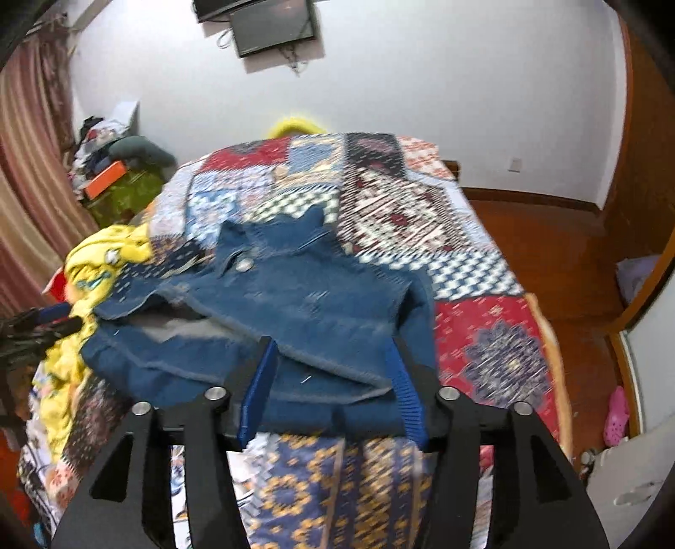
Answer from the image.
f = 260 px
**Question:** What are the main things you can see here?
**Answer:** Denim garment, patchwork cover, yellow cloth, curtain, grippers

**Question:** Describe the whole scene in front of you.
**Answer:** A blue denim garment lies on a colorful patchwork cover in a room with pale walls and a reddish-brown floor. A bright yellow cloth is bunched up on the left, near a striped curtain and a pile of items. Two black gripper arms with blue inner pads reach in from the bottom.

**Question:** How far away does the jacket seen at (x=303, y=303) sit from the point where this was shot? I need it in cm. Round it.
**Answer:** 27 cm.

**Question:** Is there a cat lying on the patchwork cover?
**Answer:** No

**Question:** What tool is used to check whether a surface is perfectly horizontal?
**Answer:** A spirit level

